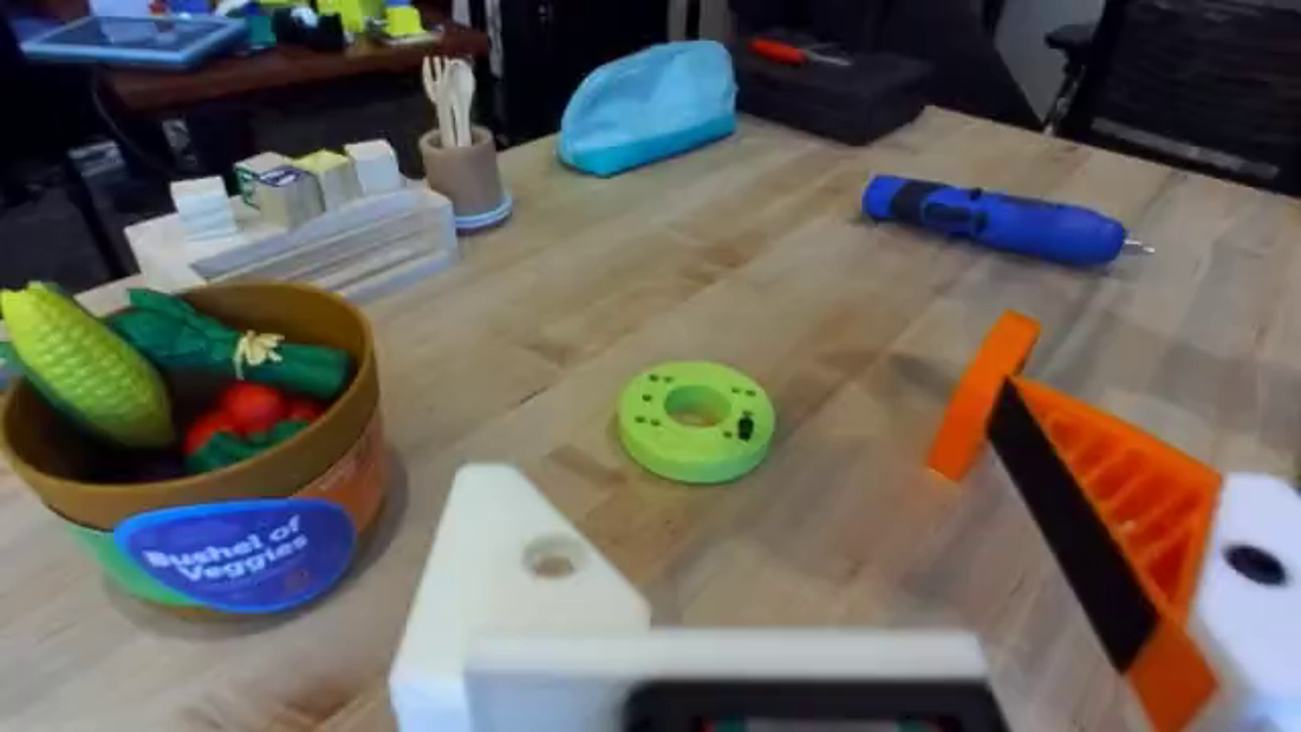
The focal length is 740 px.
Hey, which is nearer the camera, the bucket or the screwdriver?
a. the screwdriver
b. the bucket
b
What's the actual width across the screwdriver?
a. 0.06 meters
b. 0.04 meters
c. 0.02 meters
d. 0.03 meters
b
